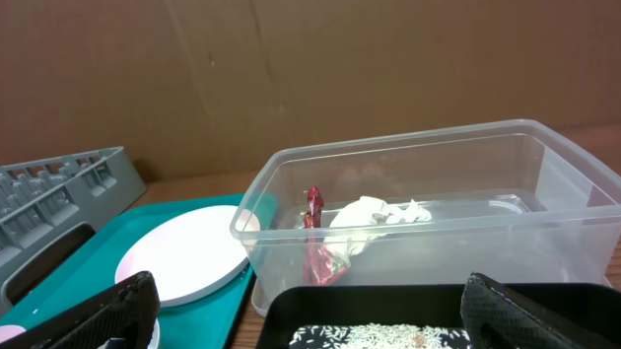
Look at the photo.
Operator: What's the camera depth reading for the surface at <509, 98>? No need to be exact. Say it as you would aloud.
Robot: Fifty-four centimetres.
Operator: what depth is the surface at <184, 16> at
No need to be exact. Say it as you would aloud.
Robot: Fifty-five centimetres.
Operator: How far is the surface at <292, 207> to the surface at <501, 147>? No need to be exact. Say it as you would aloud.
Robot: Twenty-seven centimetres.
